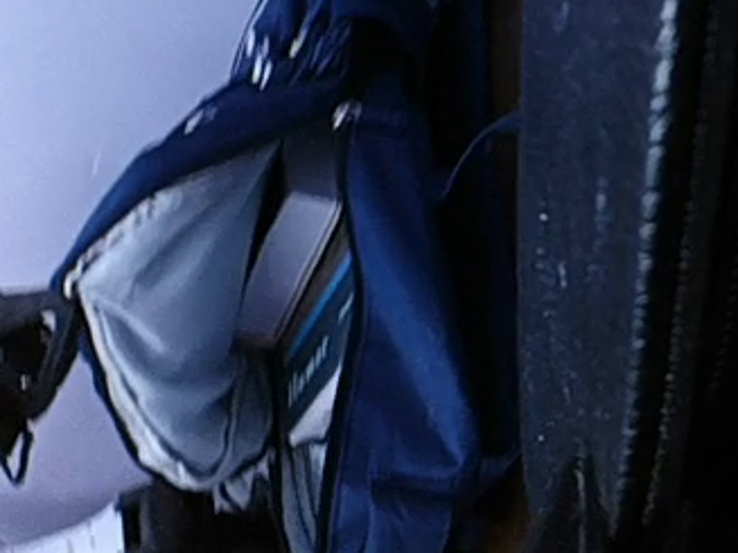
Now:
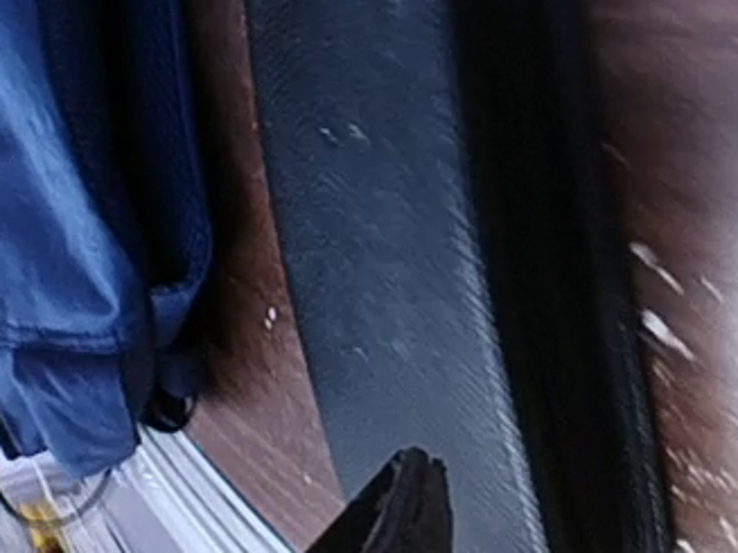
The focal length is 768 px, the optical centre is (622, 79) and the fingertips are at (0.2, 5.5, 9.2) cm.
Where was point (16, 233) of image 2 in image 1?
[388, 408]
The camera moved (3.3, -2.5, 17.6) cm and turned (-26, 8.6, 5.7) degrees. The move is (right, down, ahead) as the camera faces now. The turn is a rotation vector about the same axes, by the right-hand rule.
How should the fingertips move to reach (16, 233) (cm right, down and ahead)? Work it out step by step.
Match in image 1: (388, 408)
Lens distortion: too large to triangulate
Estimated depth ≈ 19.8 cm
Right of the camera ≈ -20.4 cm
Down from the camera ≈ 5.2 cm
From the fingertips = (right, down, depth) − fingertips = (-20.4, 5.2, 19.8) − (0.2, 5.5, 9.2) = (-20.6, -0.3, 10.6) cm
Between the fingers? no
